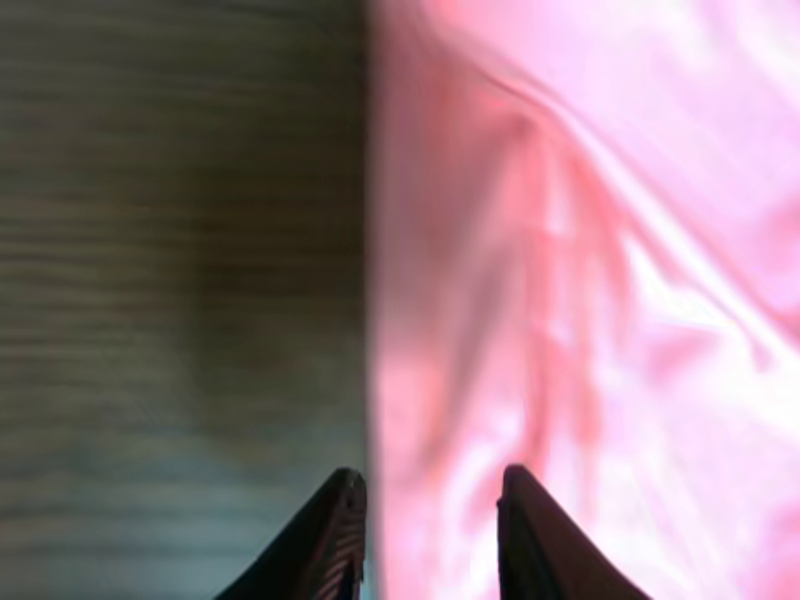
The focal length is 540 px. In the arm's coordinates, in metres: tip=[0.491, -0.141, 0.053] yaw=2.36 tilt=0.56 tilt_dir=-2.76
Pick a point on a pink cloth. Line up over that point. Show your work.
Pink cloth: pixel (662, 160)
Spot straight below the gripper: (368, 431)
Gap right in the picture: about 0.093 m
Gap up in the picture: about 0.082 m
Picture right, in the arm's axes = (cos(yaw), sin(yaw)) = (cos(2.36), sin(2.36)) = (-0.710, 0.704)
Picture up, in the arm's axes = (-sin(yaw), cos(yaw)) = (-0.704, -0.710)
Move = gap right * picture right + gap up * picture up = 0.093 * (-0.710, 0.704) + 0.082 * (-0.704, -0.710) = (-0.124, 0.007) m
New position = tip + move = (0.491, -0.141) + (-0.124, 0.007) = (0.367, -0.134) m
Length of the move = sqrt((-0.124)^2 + 0.007^2) = 0.124 m
Lined up before moving (within 0.02 m)? 0.124 >= 0.02, so no
